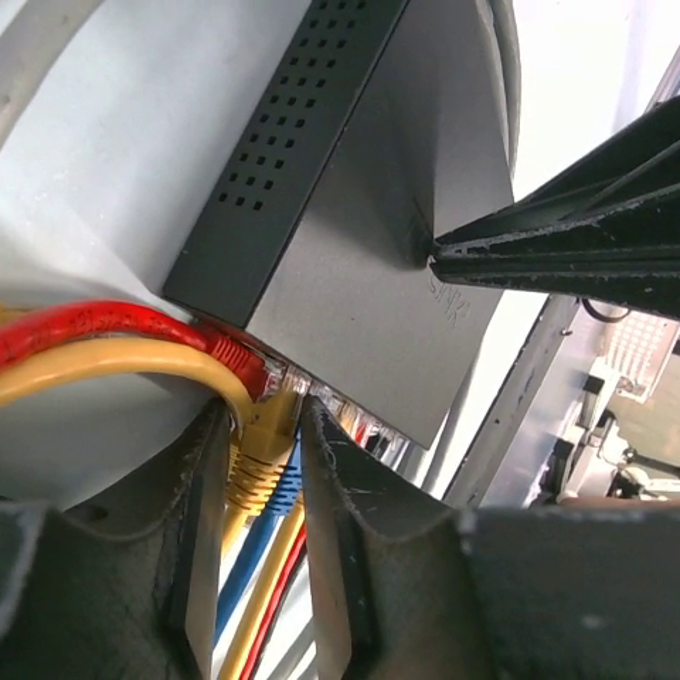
the switch sideways distance from gripper (centimetres; use signs: + is right)	3.1
tool tip to the yellow plug (centimetres)	1.8
the switch ahead of fingertips along the tool axis (centimetres)	2.3
